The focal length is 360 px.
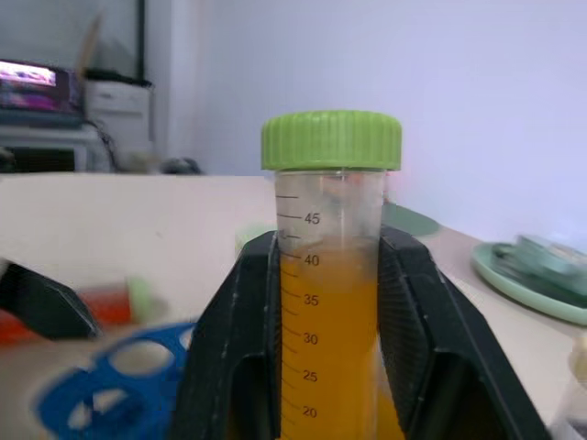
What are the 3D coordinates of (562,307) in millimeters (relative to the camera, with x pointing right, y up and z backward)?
(279, -94, -369)

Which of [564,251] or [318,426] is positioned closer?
[318,426]

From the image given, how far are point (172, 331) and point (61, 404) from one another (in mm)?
63

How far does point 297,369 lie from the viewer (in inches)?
3.47

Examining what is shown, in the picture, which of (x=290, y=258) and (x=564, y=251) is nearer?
(x=290, y=258)

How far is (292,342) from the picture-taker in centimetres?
8.7

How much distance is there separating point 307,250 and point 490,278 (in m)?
0.43

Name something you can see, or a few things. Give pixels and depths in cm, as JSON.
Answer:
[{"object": "orange tube", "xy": [329, 303], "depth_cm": 8.2}]

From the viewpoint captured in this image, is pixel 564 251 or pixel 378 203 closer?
pixel 378 203

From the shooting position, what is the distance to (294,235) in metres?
0.08

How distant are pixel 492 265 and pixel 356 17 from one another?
600mm

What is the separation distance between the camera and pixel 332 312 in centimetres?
8.3

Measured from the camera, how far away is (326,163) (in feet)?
0.24

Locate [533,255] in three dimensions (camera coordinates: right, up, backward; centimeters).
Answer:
(28.2, -4.5, -41.7)

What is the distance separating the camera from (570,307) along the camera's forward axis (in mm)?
365

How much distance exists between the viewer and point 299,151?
0.08 meters

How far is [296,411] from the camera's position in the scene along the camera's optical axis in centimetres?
9.1

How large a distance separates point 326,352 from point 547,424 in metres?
0.24
